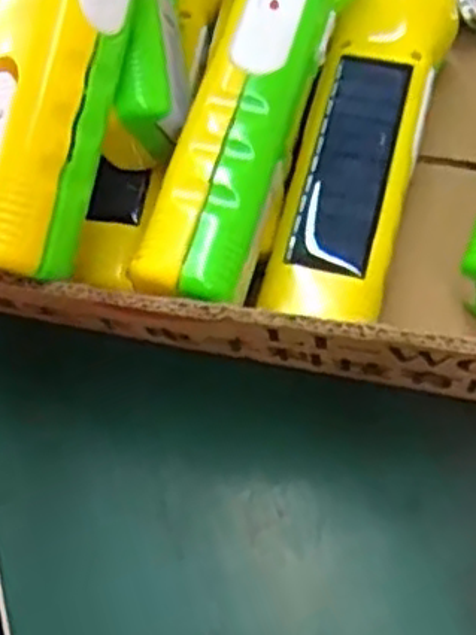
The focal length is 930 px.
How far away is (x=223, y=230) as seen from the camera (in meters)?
0.28

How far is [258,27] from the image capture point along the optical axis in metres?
0.30

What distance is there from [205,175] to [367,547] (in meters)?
0.13

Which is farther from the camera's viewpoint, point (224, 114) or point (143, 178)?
point (143, 178)

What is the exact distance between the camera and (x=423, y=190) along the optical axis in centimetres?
36.9

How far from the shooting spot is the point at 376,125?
335 millimetres

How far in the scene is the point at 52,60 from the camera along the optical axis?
0.27m

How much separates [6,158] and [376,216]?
12.8 cm

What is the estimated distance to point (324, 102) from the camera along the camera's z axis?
13.53 inches

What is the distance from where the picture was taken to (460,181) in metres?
0.38

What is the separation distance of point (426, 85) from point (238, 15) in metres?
0.08

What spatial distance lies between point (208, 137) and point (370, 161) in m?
0.07

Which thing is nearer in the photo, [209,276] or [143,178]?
[209,276]

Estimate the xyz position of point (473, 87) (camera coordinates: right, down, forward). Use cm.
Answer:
(10.3, -10.1, 39.6)

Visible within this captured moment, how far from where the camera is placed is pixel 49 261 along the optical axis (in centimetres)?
27.8

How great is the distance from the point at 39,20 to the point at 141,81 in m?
0.04

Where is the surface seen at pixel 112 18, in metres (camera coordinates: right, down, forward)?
(-0.039, -0.093, 0.280)

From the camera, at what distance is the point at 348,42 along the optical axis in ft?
1.15

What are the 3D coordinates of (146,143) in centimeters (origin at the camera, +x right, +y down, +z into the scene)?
(-3.1, -6.0, 31.5)

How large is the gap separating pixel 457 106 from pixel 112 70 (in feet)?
0.57
